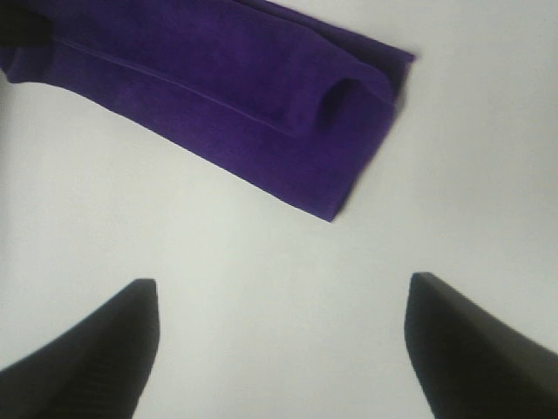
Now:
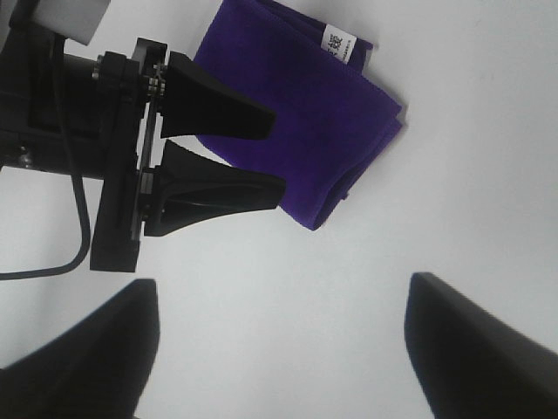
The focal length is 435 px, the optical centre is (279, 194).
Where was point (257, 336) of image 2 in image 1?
[220, 333]
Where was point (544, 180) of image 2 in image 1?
[524, 166]
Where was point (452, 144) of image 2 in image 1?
[425, 127]
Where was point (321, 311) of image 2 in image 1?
[287, 306]
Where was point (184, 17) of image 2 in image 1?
out of view
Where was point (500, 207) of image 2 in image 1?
[476, 195]
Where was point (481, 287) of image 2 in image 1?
[455, 281]
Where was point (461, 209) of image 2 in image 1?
[435, 198]
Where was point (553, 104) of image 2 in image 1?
[536, 82]
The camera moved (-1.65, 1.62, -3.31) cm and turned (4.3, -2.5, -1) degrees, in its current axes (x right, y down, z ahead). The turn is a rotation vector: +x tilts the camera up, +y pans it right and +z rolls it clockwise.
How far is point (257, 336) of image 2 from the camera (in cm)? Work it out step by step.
Match in image 1: (220, 333)
Lens distortion: small
Without the rotation = (220, 333) rotated by (-4.3, 2.5, 1) degrees = (235, 368)
Shift in y = 368 - 336 = 32 px
Pixels from centre = 368 - 194 = 174 px
Depth = (focal length × move down - pixels from centre × move ahead) / shift = (435 × 1.62 - 174 × (-3.31)) / 32 = (704.7 - (-575.94)) / 32 = 1280.64 / 32 = 40.0 cm
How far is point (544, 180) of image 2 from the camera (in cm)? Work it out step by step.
Match in image 1: (524, 166)
Lens distortion: small
Without the rotation = (524, 166) rotated by (-4.3, 2.5, 1) degrees = (549, 203)
Shift in y = 203 - 180 = 23 px
Pixels from centre = 203 - 194 = 9 px
Depth = (focal length × move down - pixels from centre × move ahead) / shift = (435 × 1.62 - 9 × (-3.31)) / 23 = (704.7 - (-29.79)) / 23 = 734.49 / 23 = 31.9 cm
